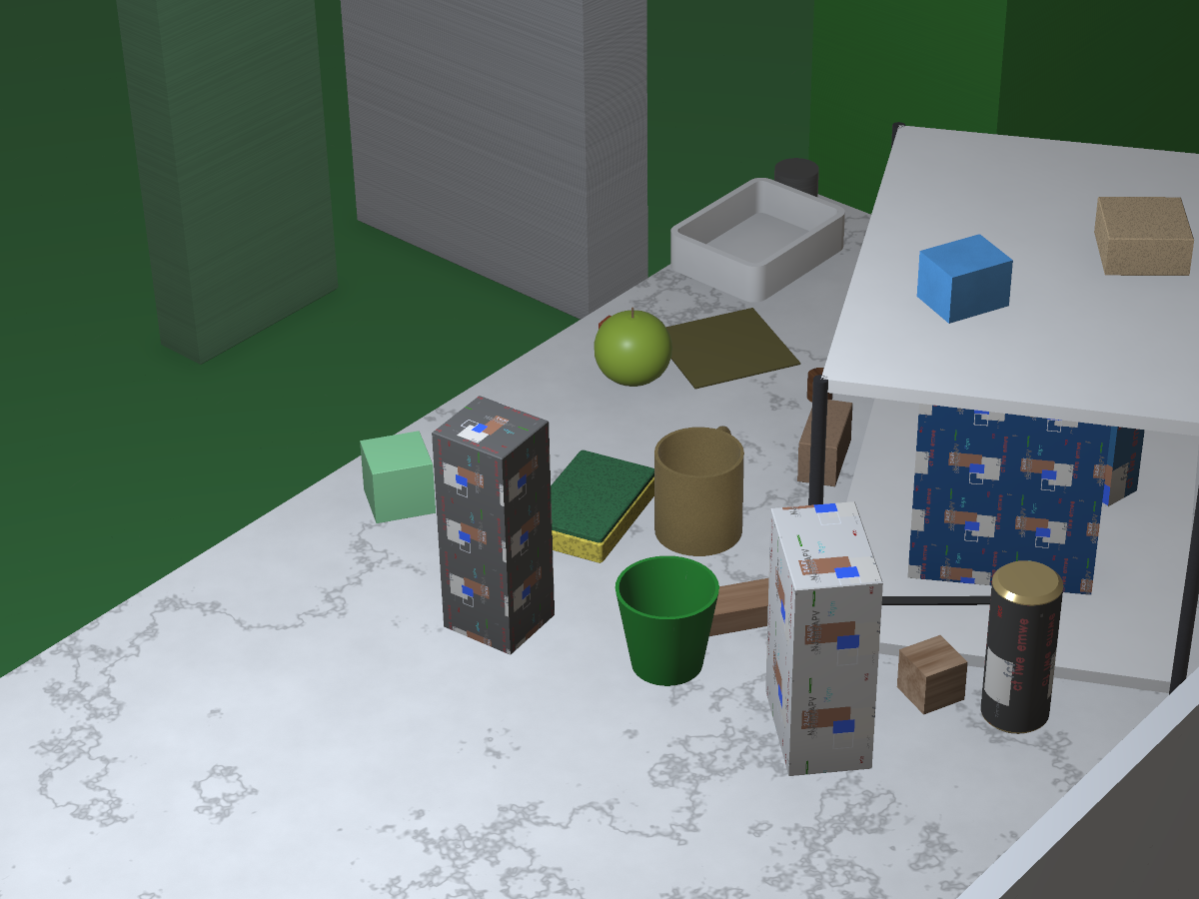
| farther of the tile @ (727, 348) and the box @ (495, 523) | the tile |
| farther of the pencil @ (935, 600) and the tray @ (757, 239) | the tray |
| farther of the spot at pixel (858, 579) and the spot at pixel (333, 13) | the spot at pixel (333, 13) |
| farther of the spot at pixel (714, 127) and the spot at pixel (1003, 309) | the spot at pixel (714, 127) |
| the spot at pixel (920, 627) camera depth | 2.10 m |
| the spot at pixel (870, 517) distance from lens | 2.22 m |
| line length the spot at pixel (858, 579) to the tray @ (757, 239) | 0.82 m |
